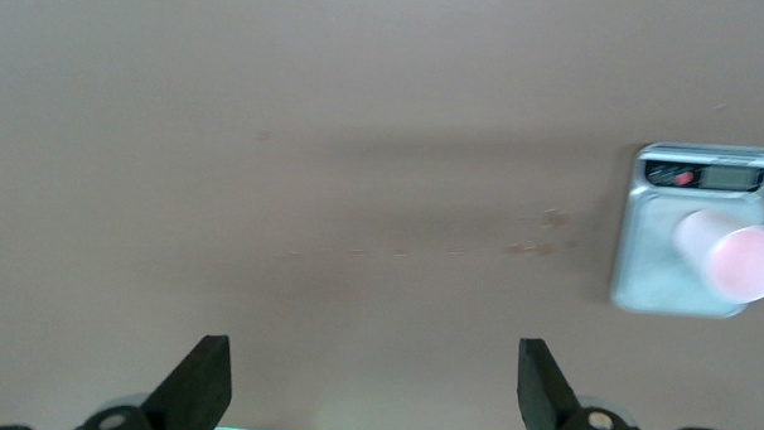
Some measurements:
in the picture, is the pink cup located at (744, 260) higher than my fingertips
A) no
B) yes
B
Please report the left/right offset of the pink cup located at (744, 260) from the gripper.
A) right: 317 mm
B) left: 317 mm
A
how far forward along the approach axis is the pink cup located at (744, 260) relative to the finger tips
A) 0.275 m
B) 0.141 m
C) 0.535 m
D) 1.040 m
A
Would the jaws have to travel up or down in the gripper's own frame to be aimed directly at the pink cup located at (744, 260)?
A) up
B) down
B
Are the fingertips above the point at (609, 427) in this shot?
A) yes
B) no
A
